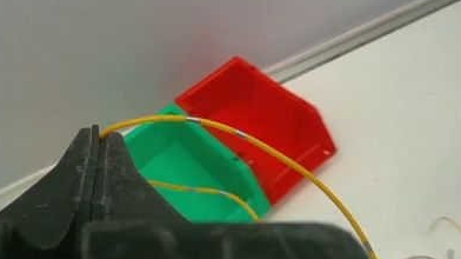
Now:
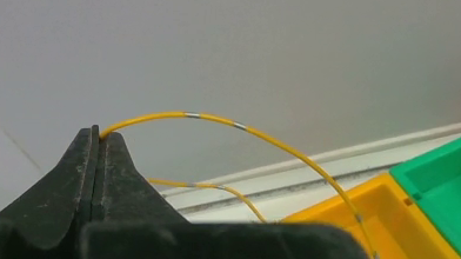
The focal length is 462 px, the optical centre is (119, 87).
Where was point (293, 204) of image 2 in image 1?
hidden
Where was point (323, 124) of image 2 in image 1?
[65, 126]
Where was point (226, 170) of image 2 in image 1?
[2, 180]
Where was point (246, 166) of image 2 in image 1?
[18, 174]
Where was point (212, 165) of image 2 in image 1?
out of view
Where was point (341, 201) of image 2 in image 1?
hidden
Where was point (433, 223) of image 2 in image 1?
hidden
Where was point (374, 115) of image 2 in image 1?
[102, 113]
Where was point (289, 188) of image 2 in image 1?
hidden
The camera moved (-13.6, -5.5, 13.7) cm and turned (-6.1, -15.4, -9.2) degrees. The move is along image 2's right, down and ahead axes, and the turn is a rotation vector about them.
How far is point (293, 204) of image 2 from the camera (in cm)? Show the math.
Match in image 1: hidden, so can't triangulate
Estimated depth ~ 54.2 cm
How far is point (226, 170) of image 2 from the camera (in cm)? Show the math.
Match in image 1: (2, 180)
Lens distortion: small
With the camera's turn undone = (2, 180) rotated by (6.1, 15.4, 9.2) degrees = (120, 118)
Disparity in x = 120 - 226 = -106 px
Pixels from centre = 120 - 119 = 1 px
Depth = (focal length * move right - pixels from centre * move ahead) / disparity = (462 * (-13.6) - 1 * 13.7) / (-106) = (-6283.2 - 13.7) / (-106) = -6296.9 / (-106) = 59.4 cm
